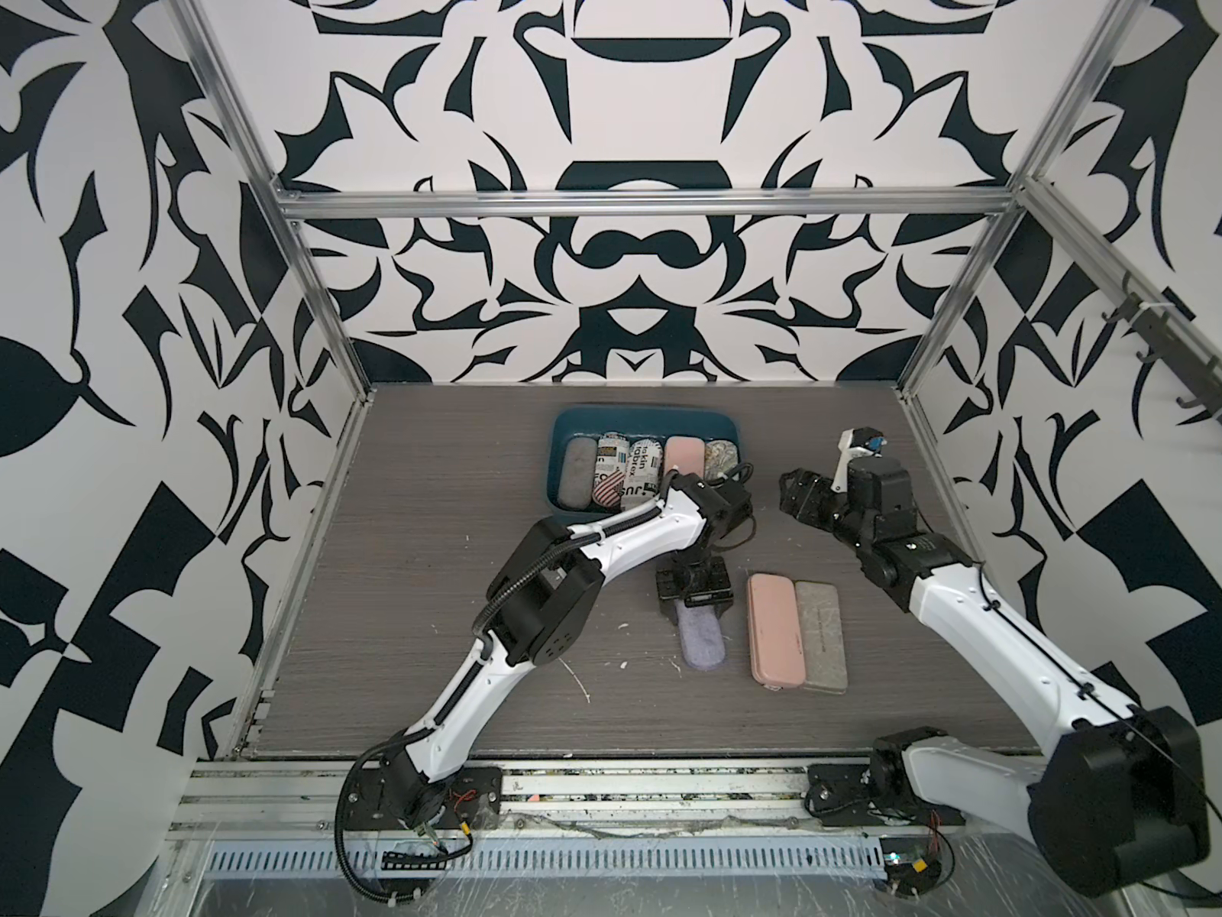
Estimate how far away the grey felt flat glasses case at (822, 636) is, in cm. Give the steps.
Edges: (816, 580), (827, 693)
Physical size ≈ 16.4 cm
Size in pixels = √((827 - 816)² + (693 - 580)²) = 114 px
Focal length ≈ 580 px
Depth = focal length · physical size / size in pixels = 580 · 16.4 / 114 = 83.4 cm
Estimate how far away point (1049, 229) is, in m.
0.854
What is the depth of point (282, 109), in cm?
84.7
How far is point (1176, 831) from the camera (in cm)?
41.9
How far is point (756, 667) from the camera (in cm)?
80.7
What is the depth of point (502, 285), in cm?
109.4
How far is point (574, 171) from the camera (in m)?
0.928
